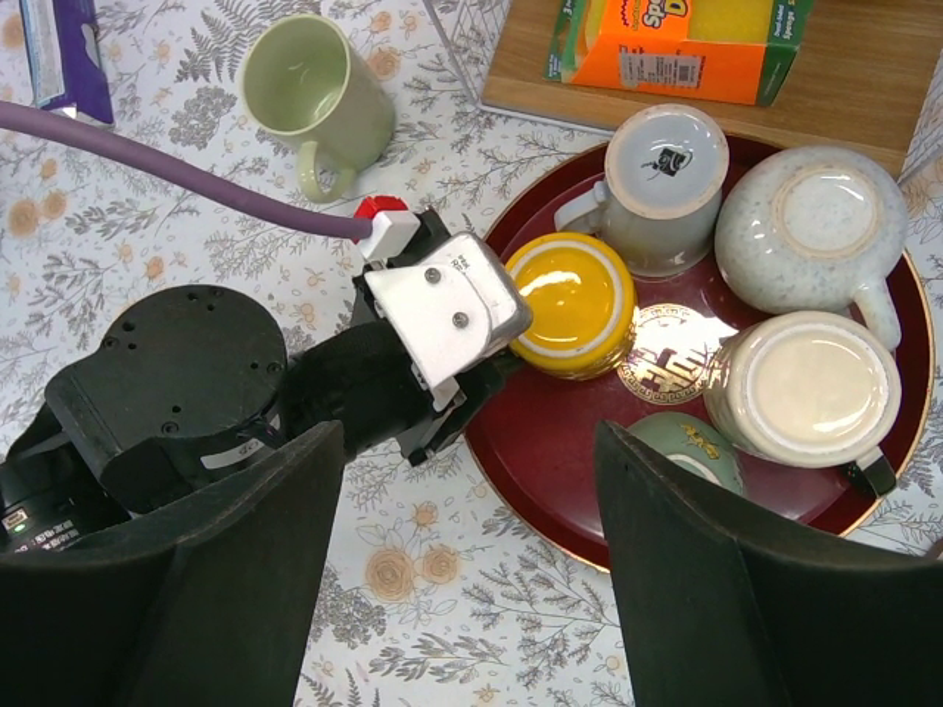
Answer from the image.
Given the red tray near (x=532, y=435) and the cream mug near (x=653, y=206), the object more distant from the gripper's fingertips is the red tray.
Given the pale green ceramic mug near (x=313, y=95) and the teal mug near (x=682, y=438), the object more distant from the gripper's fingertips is the pale green ceramic mug.
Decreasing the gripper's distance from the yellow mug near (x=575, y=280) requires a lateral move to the right.
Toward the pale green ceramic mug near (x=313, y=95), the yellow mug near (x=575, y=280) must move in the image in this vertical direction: up.
